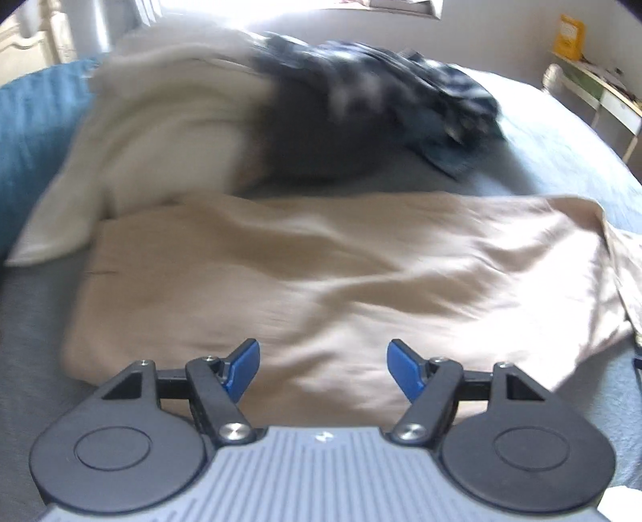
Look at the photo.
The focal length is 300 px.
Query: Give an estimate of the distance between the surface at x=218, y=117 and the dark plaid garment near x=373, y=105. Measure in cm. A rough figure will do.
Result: Roughly 18 cm.
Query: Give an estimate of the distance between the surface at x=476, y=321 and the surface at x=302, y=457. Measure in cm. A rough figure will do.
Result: Roughly 20 cm.
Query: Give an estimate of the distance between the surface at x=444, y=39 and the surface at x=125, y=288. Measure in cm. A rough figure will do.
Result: Roughly 168 cm.
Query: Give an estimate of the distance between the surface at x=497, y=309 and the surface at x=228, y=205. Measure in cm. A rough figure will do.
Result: Roughly 26 cm.
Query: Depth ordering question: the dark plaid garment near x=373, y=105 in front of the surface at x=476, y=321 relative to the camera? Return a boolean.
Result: False
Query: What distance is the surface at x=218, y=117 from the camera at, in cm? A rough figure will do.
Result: Roughly 30 cm.
